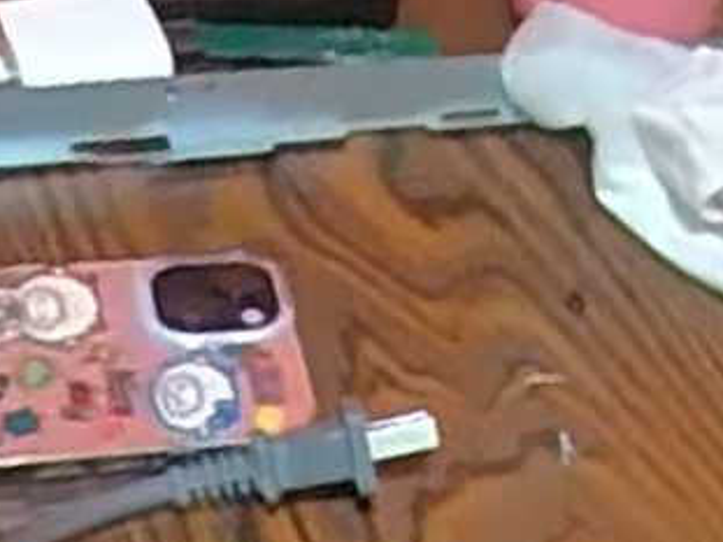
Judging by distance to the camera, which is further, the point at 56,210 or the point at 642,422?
the point at 56,210

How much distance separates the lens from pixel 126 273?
1.398 feet

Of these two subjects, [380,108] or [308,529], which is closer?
[308,529]

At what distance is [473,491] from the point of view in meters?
0.40

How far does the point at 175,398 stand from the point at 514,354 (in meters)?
0.08

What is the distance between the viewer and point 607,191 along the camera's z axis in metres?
0.47

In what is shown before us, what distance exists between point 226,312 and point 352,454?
2.39 inches

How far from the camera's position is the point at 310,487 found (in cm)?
37.9

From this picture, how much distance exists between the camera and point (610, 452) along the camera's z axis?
40.9 cm

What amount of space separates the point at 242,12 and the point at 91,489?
195 millimetres

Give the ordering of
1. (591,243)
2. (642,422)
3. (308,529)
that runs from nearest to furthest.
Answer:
(308,529) → (642,422) → (591,243)

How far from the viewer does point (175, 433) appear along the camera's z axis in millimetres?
395

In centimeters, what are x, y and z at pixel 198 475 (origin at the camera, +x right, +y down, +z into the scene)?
(-3.5, 4.4, 38.7)

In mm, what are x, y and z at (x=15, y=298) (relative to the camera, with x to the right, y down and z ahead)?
(-80, 6, 422)

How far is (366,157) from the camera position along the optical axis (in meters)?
0.48

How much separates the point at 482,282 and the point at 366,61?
8.5 centimetres

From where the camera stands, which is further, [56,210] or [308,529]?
[56,210]

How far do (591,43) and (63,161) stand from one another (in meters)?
0.15

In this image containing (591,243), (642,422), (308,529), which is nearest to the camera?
(308,529)

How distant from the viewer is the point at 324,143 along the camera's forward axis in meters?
0.49

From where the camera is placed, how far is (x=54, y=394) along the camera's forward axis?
1.323ft

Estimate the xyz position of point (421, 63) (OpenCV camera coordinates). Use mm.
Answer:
(17, -59, 500)

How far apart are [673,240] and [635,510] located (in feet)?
0.31
